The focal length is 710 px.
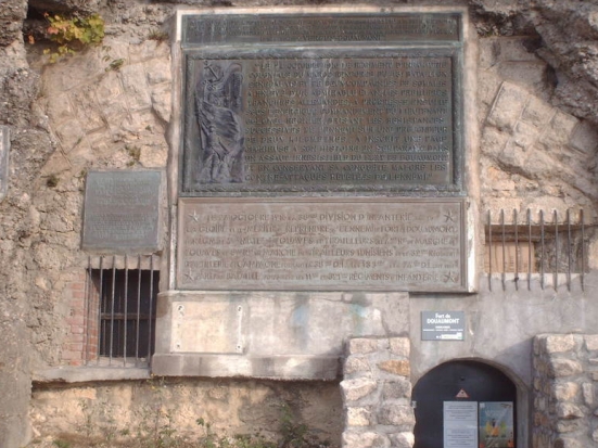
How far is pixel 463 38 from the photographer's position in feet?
21.4

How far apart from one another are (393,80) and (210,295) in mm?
2552

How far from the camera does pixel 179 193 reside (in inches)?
253

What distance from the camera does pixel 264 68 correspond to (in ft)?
21.5

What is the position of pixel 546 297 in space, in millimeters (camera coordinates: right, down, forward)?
(2143, 639, 6159)

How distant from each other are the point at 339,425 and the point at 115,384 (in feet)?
6.60

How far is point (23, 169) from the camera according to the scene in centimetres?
610

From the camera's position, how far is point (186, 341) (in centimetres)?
618

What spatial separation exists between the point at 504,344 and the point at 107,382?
3.49 metres

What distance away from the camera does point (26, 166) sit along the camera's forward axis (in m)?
6.13

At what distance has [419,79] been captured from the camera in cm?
647

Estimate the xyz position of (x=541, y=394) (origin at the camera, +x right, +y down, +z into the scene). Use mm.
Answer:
(1968, 1386, 5779)

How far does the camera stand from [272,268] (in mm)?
6277

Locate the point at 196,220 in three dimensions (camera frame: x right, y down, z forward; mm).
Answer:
(-922, -29, 6388)

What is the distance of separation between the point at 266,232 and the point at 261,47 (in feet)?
5.71

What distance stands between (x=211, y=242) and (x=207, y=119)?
1.13 m

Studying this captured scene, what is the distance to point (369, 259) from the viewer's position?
6241 mm

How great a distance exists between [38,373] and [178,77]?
2969 millimetres
